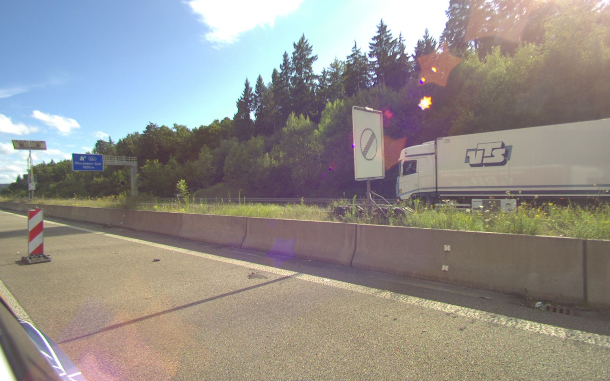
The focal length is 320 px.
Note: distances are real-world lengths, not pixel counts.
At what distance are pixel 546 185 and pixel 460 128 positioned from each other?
980 centimetres

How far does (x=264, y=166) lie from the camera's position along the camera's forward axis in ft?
123

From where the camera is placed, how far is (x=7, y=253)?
832cm

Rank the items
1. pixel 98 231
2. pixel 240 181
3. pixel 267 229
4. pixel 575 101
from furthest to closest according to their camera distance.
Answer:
pixel 240 181 → pixel 575 101 → pixel 98 231 → pixel 267 229

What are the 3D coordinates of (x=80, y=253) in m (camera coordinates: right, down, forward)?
(-5.55, 1.58, 8.00)

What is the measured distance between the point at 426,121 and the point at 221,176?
43681 mm

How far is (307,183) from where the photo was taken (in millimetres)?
38656

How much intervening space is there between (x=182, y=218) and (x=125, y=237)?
7.24ft

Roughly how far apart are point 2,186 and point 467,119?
2510cm

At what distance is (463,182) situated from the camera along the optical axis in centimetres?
1555

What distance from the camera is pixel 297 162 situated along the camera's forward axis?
3573 centimetres

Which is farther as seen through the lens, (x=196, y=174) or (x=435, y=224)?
(x=196, y=174)

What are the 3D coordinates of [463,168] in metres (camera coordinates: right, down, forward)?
(8.02, -1.01, 15.57)

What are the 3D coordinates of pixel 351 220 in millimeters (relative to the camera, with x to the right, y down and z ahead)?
(1138, 663, 7012)

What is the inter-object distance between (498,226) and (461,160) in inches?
438

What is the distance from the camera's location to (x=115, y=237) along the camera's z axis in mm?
11317

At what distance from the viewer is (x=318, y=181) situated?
118 feet

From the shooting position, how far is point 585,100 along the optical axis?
19.5 meters

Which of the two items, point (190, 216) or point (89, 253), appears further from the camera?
point (190, 216)

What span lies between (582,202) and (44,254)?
10.7 metres

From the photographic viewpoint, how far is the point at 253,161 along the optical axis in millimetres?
38560

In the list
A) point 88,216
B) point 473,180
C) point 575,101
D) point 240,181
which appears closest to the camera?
point 473,180

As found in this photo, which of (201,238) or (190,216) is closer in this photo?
(201,238)
